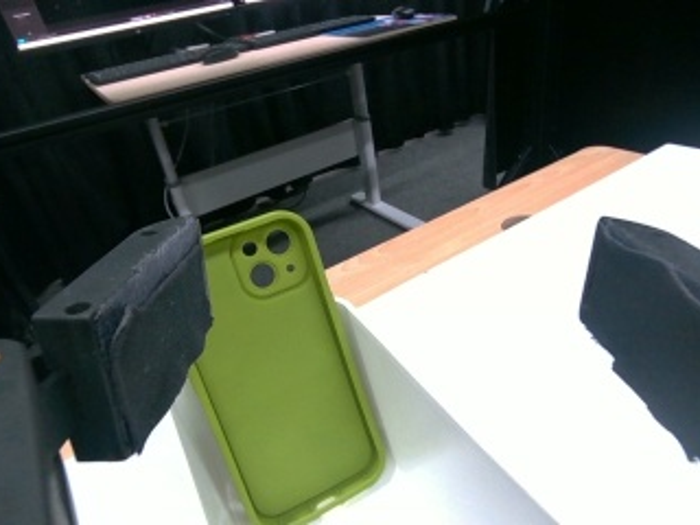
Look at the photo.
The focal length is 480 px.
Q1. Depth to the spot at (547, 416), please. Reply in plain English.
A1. 281 millimetres.

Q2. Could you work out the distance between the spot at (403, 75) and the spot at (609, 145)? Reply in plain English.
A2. Somewhere around 1246 millimetres.

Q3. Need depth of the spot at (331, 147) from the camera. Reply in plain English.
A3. 1881 millimetres or so.

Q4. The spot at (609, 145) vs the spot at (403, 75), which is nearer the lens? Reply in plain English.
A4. The spot at (609, 145) is closest.

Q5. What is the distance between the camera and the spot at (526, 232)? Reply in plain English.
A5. Roughly 459 millimetres from the viewpoint.

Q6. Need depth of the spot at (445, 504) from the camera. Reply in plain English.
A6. 211 millimetres.

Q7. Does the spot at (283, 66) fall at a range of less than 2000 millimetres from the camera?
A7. Yes

